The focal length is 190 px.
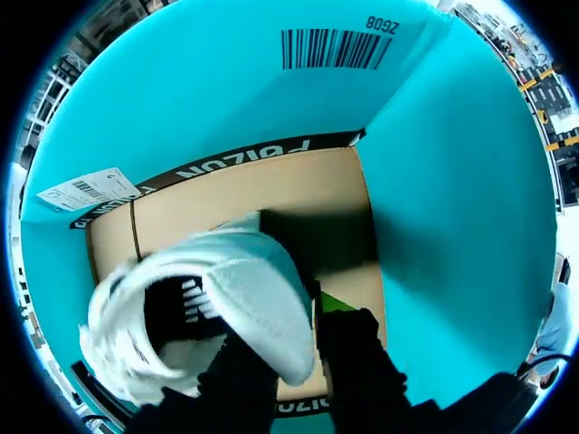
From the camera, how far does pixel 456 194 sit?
63 mm

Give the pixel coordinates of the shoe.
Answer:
(244, 279)

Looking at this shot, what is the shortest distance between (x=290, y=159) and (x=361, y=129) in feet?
0.219

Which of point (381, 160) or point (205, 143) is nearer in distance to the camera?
point (205, 143)

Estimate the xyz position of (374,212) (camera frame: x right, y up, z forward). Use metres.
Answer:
(0.062, 0.009, 0.157)

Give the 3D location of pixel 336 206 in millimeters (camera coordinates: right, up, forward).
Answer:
(29, 14, 164)

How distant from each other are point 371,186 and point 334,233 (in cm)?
5.2

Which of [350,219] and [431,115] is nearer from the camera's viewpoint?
[431,115]

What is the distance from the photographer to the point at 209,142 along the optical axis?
0.337 feet

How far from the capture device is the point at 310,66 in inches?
2.28

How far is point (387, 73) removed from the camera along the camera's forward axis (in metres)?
0.063

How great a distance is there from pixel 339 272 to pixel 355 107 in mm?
132

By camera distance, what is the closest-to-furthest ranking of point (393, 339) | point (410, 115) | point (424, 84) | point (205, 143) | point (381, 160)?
point (424, 84) < point (410, 115) < point (205, 143) < point (381, 160) < point (393, 339)

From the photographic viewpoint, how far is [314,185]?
0.536 ft

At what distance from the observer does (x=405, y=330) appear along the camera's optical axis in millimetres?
124

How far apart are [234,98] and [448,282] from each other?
139 millimetres

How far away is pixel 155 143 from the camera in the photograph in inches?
3.08

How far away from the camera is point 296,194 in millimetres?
162
